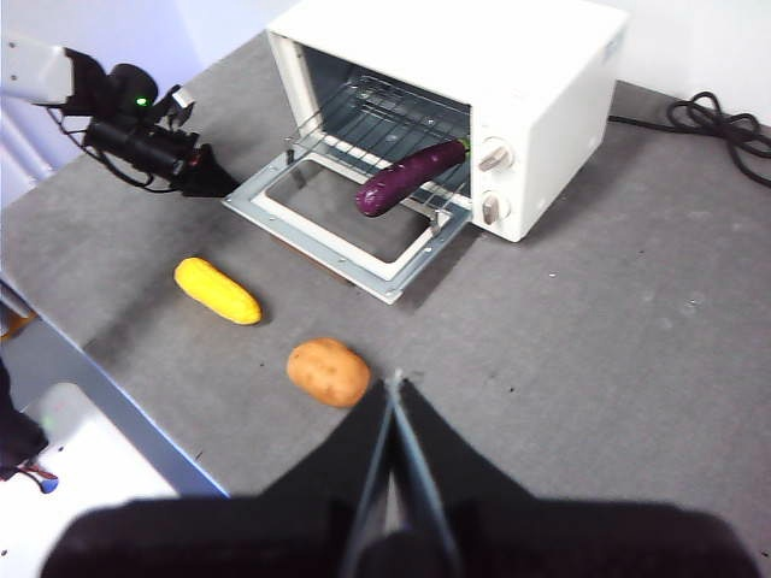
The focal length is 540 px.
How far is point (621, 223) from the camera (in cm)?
67.5
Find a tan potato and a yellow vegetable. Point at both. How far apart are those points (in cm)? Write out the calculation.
Tan potato: pixel (327, 371), depth ~ 54.3 cm
Yellow vegetable: pixel (218, 290), depth ~ 64.1 cm
Gap across the image ~ 16.1 cm
Depth gap = 64.1 - 54.3 = 9.8 cm
Straight-line distance = sqrt(gap across the image**2 + depth gap**2) = sqrt(16.1**2 + 9.8**2) = 18.8 cm
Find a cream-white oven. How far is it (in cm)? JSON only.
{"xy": [482, 86], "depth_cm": 53.4}
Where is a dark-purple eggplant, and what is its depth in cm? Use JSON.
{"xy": [410, 177], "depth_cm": 60.2}
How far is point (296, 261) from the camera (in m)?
0.700
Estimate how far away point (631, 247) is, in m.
0.653
